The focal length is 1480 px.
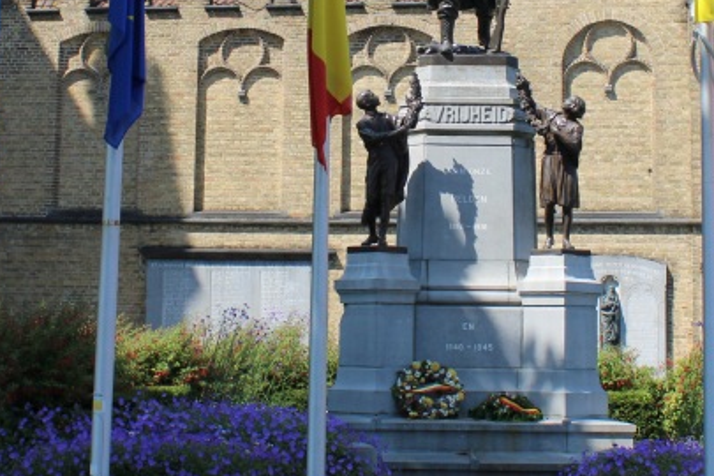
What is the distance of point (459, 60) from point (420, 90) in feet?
1.53

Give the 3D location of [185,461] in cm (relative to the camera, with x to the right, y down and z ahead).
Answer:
(-117, 152, 1026)

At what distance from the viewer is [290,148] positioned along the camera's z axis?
3125 centimetres

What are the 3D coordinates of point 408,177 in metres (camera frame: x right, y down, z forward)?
(0.48, -0.57, 13.87)

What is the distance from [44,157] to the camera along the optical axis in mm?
31518

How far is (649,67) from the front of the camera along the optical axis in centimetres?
3034

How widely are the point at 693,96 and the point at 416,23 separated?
5938mm

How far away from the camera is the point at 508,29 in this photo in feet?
99.9

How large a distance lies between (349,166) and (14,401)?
61.9 feet

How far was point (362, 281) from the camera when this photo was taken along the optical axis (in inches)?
522

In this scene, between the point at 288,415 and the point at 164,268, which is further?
the point at 164,268

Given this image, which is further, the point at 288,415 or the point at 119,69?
the point at 288,415

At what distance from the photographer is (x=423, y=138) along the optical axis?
45.6 ft

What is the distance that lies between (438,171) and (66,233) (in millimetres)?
18890

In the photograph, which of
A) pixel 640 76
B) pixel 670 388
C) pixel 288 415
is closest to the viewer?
pixel 288 415

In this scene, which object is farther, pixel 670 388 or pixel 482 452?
pixel 670 388

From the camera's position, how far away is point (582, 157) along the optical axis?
3007 centimetres

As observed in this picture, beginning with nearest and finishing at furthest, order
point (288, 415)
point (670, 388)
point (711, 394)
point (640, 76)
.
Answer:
point (711, 394) → point (288, 415) → point (670, 388) → point (640, 76)

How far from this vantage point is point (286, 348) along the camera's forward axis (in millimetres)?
20038

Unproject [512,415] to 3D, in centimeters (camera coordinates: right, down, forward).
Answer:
(133, 151, 1281)

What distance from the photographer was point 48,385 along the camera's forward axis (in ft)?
41.8

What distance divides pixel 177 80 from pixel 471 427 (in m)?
20.2

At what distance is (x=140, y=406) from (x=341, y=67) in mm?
4412
